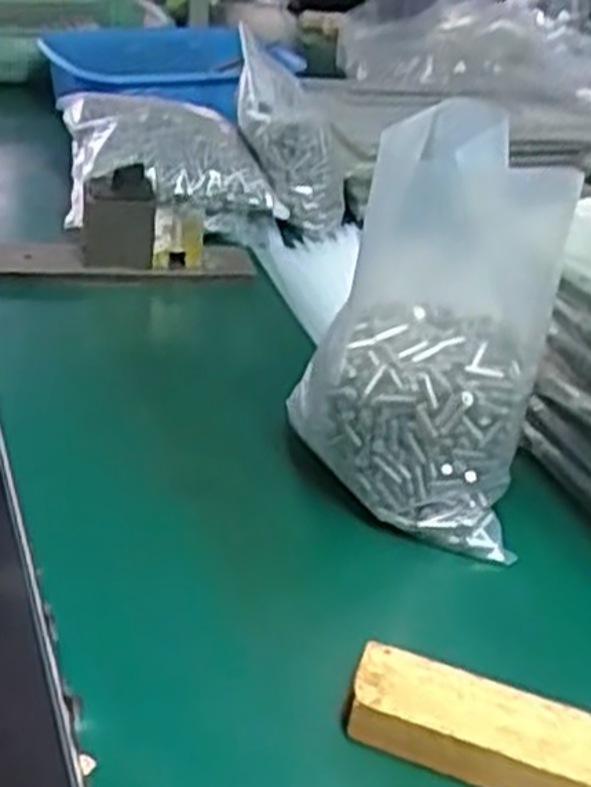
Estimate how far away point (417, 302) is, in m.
0.52
